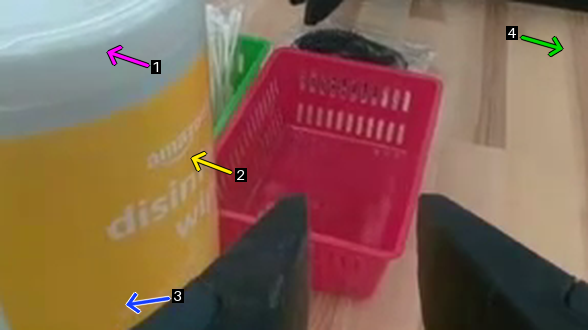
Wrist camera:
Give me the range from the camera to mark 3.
24.7 centimetres
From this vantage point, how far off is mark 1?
17.9 centimetres
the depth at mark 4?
55.3 centimetres
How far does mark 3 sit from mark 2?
6.1 centimetres
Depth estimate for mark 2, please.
23.0 centimetres
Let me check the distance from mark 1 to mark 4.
47.0 centimetres
